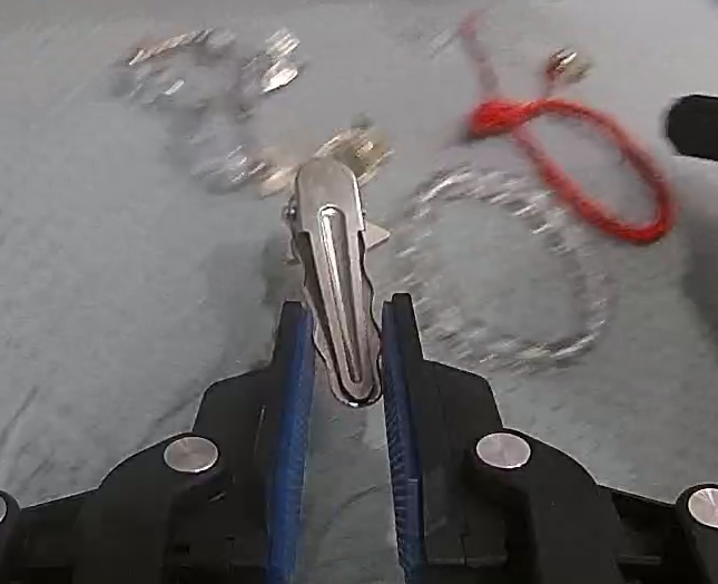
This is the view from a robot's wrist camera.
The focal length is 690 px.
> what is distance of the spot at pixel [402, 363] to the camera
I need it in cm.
About 10.4 centimetres
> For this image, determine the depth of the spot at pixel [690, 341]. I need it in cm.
About 17.9 centimetres
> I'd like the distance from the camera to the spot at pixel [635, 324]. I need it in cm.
About 17.8 centimetres
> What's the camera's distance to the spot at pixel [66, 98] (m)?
About 0.176 metres
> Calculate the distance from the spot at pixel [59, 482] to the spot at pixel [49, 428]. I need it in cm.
About 1.2 centimetres
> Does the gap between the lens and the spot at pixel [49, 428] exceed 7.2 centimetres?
Yes
